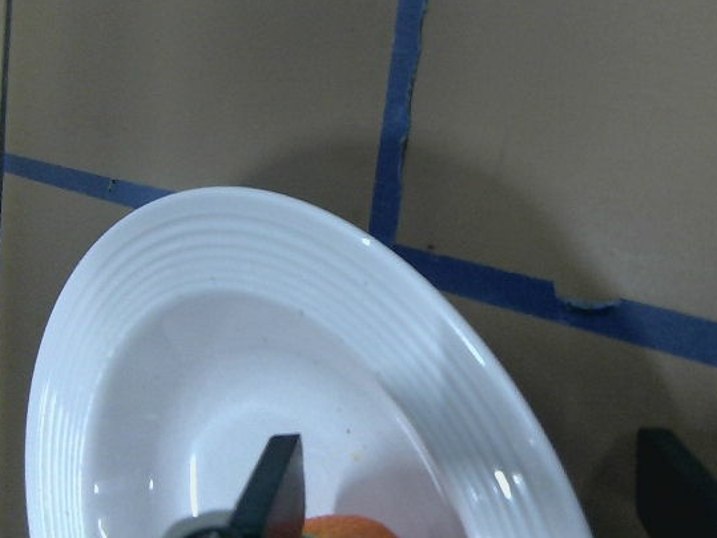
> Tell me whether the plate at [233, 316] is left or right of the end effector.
left
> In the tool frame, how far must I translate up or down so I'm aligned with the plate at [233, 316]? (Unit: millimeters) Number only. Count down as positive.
-30
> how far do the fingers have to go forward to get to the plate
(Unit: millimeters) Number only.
28
